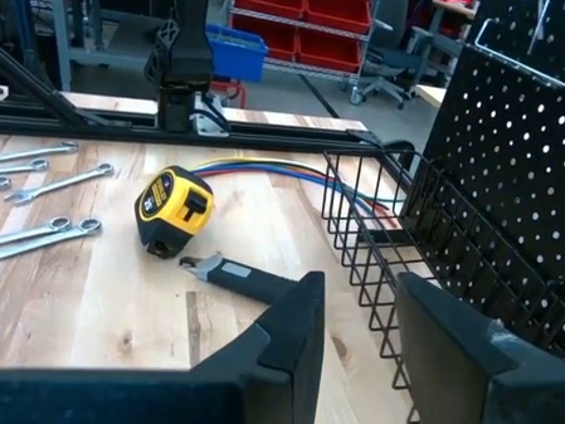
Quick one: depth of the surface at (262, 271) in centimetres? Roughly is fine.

43 cm

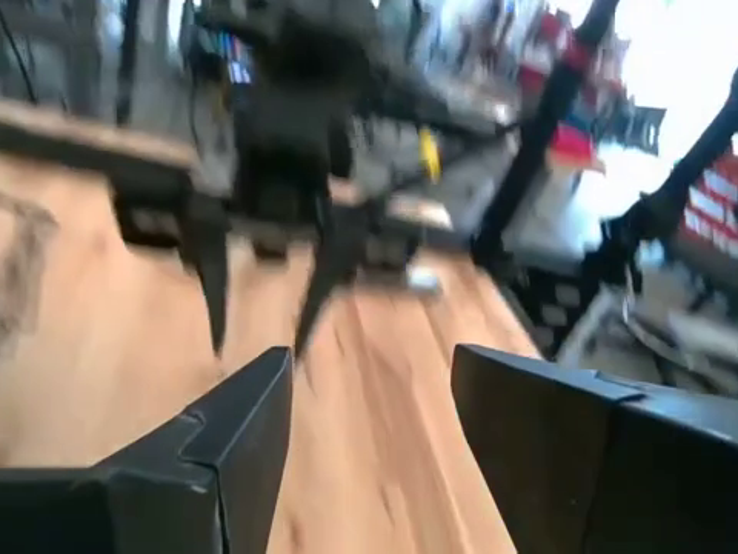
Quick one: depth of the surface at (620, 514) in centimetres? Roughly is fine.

6 cm

